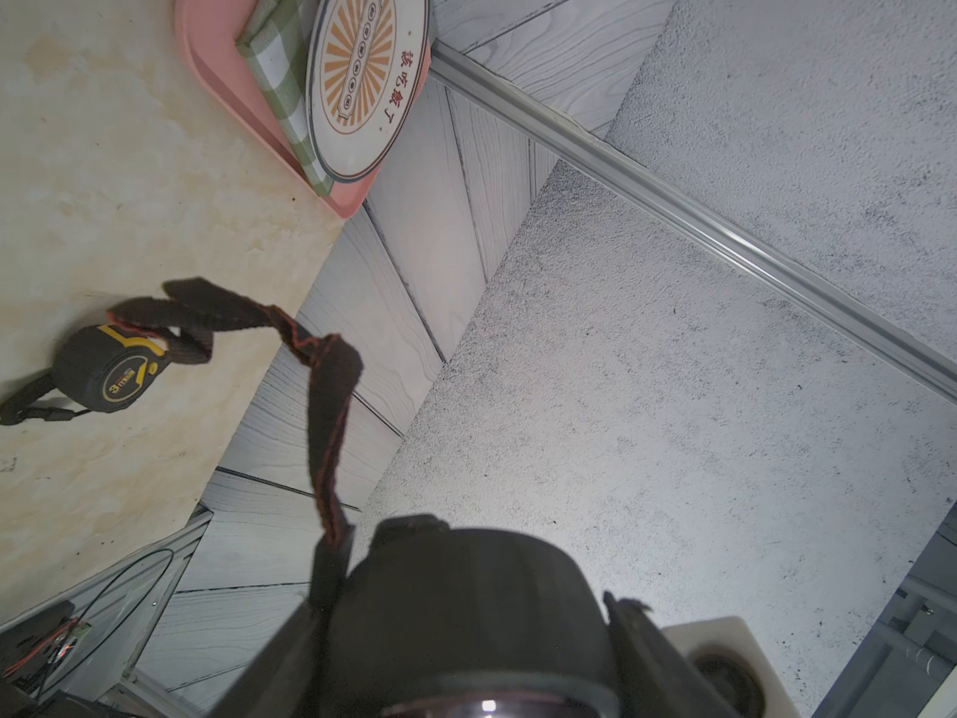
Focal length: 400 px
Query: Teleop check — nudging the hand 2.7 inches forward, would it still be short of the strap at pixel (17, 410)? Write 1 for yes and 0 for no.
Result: 1
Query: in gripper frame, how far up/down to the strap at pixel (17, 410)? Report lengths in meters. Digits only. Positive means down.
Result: 0.046
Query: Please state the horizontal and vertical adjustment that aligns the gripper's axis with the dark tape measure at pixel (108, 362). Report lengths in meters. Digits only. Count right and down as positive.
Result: -0.240, 0.027
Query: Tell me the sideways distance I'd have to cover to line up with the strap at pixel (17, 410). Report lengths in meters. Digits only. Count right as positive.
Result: -0.288
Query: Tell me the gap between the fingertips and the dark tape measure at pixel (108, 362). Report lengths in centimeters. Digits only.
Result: 30.8
